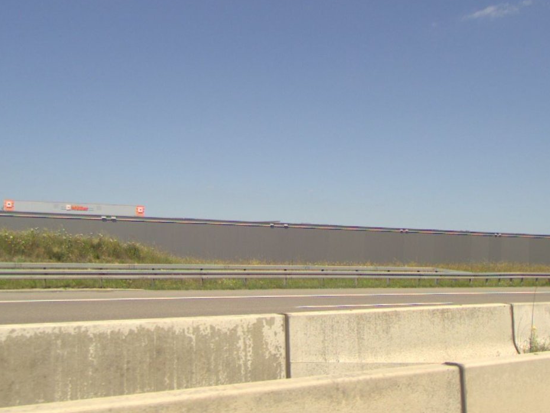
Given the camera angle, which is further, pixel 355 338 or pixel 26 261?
pixel 26 261

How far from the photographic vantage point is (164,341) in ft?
16.4

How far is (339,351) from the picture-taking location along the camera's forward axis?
6.01 m

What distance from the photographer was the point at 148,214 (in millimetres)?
66959

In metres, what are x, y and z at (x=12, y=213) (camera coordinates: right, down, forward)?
(-26.99, 0.66, 59.01)

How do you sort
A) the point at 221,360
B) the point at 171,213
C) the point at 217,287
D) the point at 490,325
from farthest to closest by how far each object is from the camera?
the point at 171,213, the point at 217,287, the point at 490,325, the point at 221,360

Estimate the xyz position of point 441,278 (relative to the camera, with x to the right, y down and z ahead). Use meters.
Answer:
(8.55, 3.60, 30.09)

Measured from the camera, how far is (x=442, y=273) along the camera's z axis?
30.2m

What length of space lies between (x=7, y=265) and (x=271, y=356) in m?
16.4

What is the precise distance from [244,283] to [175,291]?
5.56 meters

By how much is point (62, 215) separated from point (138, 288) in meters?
45.7

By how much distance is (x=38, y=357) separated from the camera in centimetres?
438

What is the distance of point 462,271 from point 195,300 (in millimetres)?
19781

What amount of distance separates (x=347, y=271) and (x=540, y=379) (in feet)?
75.2

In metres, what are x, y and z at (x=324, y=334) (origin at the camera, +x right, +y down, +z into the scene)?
(0.50, 1.26, 5.93)

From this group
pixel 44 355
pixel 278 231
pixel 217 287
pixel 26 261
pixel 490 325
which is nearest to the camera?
pixel 44 355

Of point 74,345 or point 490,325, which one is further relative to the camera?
point 490,325

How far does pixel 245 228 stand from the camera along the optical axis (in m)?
74.1

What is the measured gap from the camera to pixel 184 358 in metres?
5.05

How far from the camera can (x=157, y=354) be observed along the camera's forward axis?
4908mm

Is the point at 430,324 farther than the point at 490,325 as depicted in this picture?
No

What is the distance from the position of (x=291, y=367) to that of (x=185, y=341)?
3.93 ft

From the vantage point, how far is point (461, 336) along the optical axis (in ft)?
23.1
